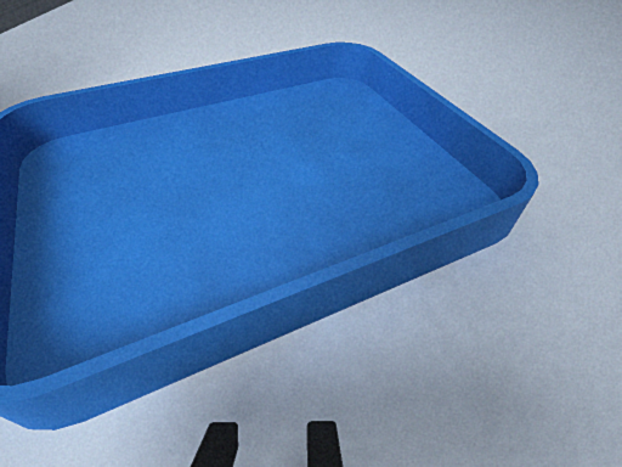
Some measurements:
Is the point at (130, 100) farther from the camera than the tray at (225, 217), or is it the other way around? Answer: the point at (130, 100)
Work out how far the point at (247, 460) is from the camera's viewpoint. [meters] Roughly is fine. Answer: 0.13 m
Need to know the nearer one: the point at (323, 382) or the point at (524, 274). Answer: the point at (323, 382)
